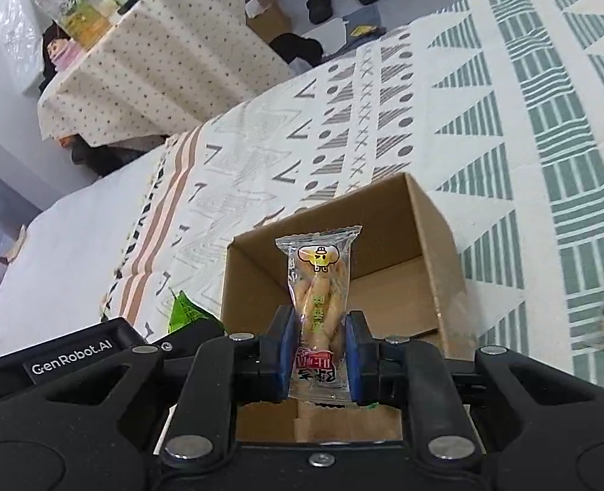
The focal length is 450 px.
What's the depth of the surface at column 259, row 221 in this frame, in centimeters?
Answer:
53.0cm, roughly.
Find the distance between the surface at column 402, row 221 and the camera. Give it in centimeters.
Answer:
Looks like 31.8cm.
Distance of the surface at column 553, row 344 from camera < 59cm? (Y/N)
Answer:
Y
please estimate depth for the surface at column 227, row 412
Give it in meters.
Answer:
That's 0.068m.
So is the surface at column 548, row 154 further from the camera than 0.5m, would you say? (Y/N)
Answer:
N
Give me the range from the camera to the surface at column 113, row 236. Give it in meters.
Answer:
The depth is 0.773m.
